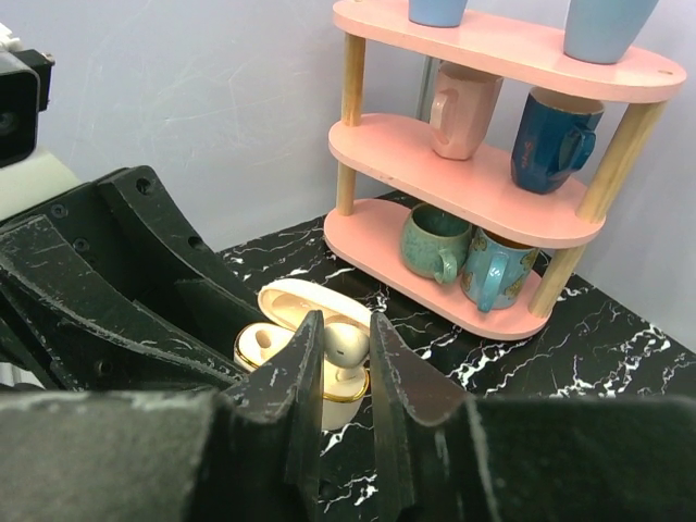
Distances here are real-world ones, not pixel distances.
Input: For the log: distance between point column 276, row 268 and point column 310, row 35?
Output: approx. 35.8 cm
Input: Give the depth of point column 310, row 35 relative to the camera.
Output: approx. 63.3 cm
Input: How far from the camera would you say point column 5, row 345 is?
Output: approx. 16.3 cm
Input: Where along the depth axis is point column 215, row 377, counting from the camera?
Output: approx. 15.5 cm
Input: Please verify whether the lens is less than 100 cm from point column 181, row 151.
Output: yep
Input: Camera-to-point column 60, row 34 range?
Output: approx. 47.0 cm
